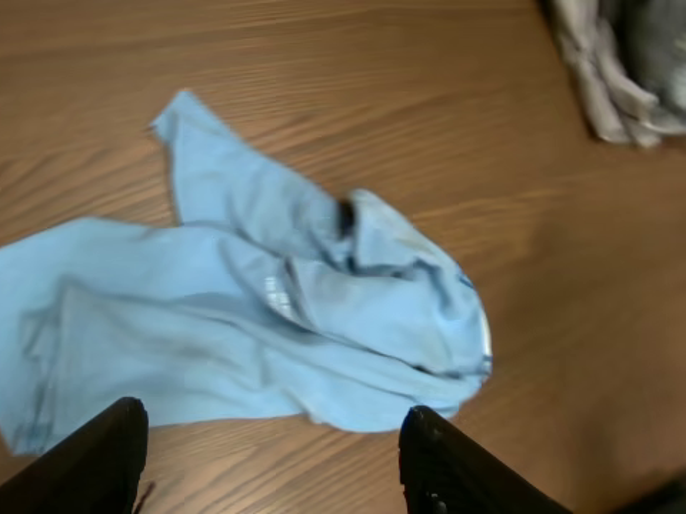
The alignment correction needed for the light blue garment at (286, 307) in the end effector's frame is 0.7cm to the right and 13.3cm down.
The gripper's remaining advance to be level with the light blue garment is 25.6cm.
